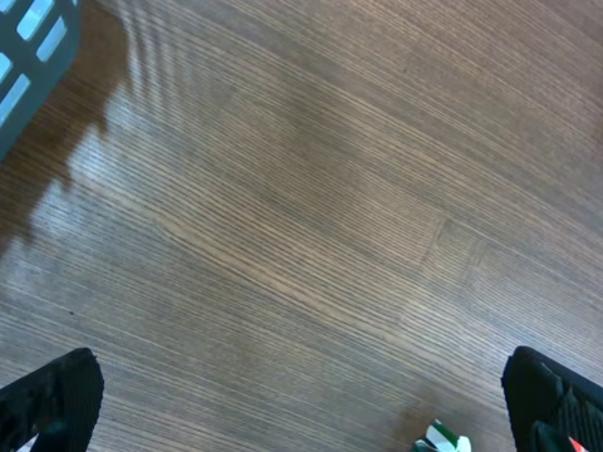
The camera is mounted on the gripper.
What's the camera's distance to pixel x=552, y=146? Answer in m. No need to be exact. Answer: Pixel x=552, y=146 sits about 0.30 m away.
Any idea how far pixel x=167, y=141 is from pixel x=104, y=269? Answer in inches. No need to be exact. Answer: Best guess: 3 in.
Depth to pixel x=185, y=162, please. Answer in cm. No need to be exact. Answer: Estimated at 24 cm.
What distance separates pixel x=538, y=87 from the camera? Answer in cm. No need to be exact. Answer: Estimated at 30 cm.
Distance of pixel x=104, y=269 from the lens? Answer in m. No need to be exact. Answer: Depth: 0.23 m.
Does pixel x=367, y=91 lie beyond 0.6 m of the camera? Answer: No.
